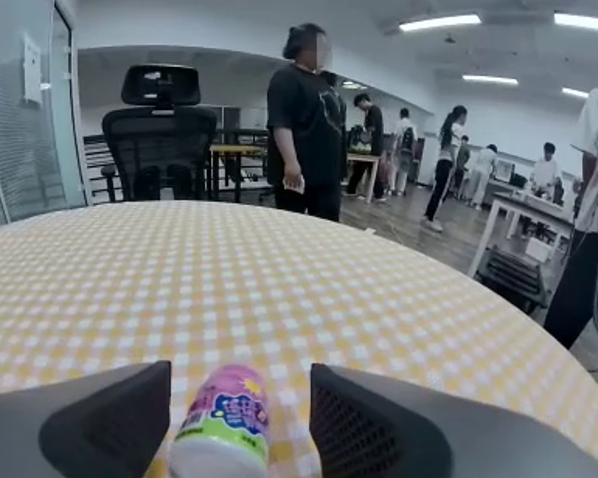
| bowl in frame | false |
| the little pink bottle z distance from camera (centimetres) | 7 |
